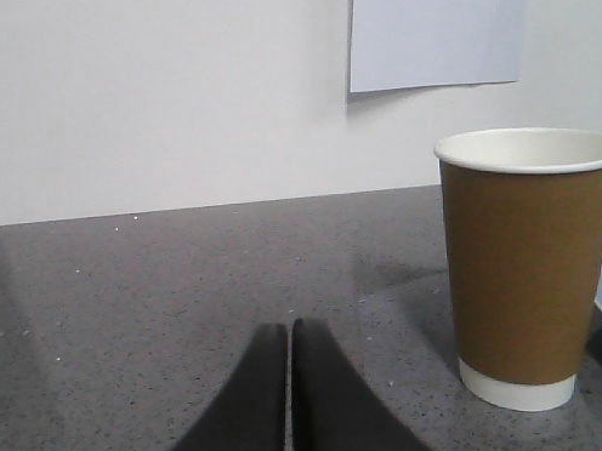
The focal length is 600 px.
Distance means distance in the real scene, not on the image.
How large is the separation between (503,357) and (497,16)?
470 mm

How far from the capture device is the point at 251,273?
19.09 inches

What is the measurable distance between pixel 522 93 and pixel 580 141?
1.308 feet

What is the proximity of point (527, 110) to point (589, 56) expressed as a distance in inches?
3.52

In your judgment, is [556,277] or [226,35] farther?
[226,35]

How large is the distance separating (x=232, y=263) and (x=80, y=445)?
232 millimetres

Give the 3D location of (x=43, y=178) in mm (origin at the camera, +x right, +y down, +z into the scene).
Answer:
(-278, -50, 639)

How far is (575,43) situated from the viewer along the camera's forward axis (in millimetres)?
679

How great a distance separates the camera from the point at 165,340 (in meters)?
0.39

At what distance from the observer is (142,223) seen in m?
0.62

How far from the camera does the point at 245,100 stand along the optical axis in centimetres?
64.5

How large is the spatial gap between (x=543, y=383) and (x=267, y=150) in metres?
0.43

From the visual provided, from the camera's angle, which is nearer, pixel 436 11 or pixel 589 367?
pixel 589 367

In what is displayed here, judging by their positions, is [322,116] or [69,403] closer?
[69,403]

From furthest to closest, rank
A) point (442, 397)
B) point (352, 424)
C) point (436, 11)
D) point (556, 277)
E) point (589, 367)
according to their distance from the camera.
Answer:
point (436, 11) → point (589, 367) → point (442, 397) → point (556, 277) → point (352, 424)

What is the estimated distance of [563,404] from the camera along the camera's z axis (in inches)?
12.16

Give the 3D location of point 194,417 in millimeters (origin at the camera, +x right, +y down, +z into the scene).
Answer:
(-55, 99, 310)

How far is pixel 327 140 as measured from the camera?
673 mm

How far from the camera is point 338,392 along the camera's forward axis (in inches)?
3.47

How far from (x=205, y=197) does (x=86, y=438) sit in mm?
400

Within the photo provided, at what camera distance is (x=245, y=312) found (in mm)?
420

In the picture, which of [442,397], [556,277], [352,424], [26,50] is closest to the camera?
[352,424]

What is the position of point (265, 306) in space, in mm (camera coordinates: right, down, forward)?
(-25, 58, 427)
